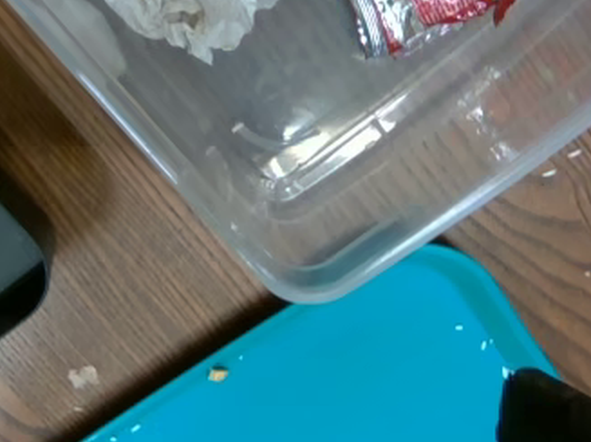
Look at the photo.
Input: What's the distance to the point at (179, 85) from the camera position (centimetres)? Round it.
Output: 25 centimetres.
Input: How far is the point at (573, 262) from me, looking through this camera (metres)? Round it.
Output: 0.32 metres.
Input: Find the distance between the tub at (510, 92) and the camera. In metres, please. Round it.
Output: 0.28 metres.
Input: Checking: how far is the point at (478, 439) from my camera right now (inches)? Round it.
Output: 13 inches.
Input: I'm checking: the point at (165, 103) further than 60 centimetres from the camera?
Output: No.
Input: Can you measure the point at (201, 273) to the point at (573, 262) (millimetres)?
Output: 188 millimetres.
